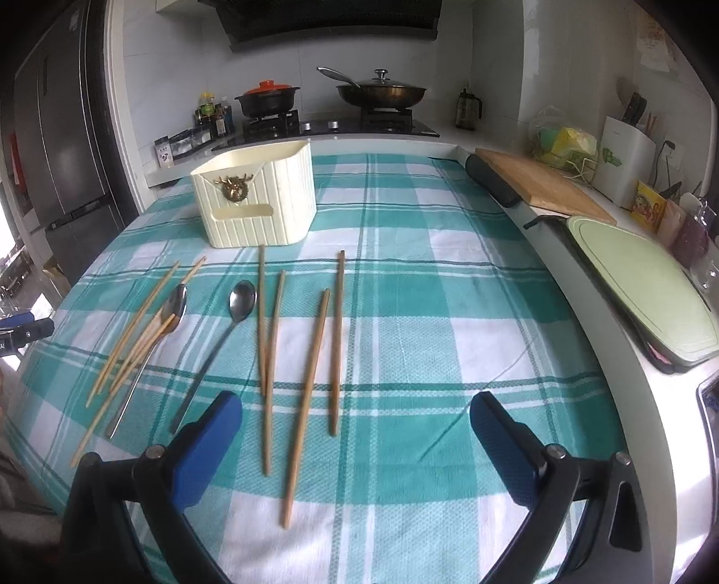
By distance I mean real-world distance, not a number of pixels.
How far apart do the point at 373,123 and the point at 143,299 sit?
88.4 centimetres

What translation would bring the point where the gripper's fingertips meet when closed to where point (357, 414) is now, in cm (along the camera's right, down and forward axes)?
(0.1, 4.5, 7.8)

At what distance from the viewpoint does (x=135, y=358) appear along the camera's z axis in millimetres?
240

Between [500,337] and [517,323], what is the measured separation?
0.114ft

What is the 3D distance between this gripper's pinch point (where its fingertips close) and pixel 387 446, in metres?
0.089

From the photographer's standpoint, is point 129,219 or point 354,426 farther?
point 129,219

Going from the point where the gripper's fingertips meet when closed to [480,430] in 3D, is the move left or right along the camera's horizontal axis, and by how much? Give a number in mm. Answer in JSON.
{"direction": "right", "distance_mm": 49}

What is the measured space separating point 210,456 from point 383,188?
0.538m

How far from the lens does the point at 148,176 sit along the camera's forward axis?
2.264 ft

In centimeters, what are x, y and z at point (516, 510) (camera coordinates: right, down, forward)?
(11.9, 14.7, 13.7)

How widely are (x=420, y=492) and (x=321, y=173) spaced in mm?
641

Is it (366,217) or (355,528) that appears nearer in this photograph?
(355,528)

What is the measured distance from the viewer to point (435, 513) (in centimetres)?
14.7

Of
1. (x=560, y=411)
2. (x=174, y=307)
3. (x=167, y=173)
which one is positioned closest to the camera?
(x=560, y=411)

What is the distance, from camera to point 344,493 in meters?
0.162

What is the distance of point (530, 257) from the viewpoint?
0.351 m

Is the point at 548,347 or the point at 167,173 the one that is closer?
the point at 548,347

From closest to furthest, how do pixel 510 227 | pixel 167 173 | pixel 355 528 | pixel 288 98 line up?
1. pixel 355 528
2. pixel 510 227
3. pixel 167 173
4. pixel 288 98

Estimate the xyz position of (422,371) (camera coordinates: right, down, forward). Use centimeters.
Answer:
(5.9, 5.3, 23.1)

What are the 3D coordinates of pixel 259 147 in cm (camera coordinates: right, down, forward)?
(-15.7, -26.8, 37.8)

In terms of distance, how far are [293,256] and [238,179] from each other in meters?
0.130

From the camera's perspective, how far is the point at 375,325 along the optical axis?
0.888ft

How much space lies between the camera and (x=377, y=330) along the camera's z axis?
0.265 meters

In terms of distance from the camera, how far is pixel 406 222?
0.411 m

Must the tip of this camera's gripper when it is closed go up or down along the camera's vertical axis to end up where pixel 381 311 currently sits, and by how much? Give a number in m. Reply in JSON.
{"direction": "up", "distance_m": 0.036}

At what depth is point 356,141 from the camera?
65.6cm

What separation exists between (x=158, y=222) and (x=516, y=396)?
0.722m
